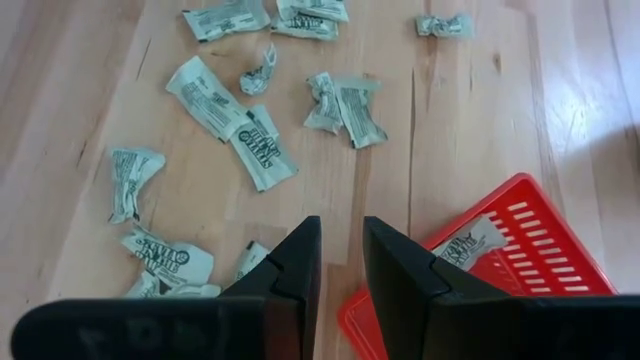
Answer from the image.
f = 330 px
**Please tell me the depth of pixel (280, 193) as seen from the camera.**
228 millimetres

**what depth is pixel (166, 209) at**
211 millimetres

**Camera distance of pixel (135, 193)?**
202 millimetres

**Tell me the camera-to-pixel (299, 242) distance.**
84 millimetres

